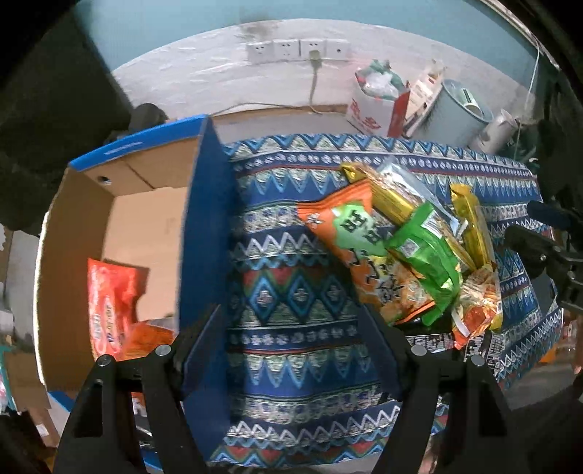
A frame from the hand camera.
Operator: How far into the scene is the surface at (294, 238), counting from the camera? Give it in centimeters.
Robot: 23.2 cm.
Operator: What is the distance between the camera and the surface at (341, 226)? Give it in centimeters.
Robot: 19.8 cm.
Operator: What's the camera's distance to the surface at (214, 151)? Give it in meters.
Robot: 0.185 m.
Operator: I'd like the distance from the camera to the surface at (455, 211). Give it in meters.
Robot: 0.260 m.
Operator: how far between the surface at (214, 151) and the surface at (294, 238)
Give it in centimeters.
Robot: 11.8 cm.
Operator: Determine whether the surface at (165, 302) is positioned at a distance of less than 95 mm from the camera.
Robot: Nope.
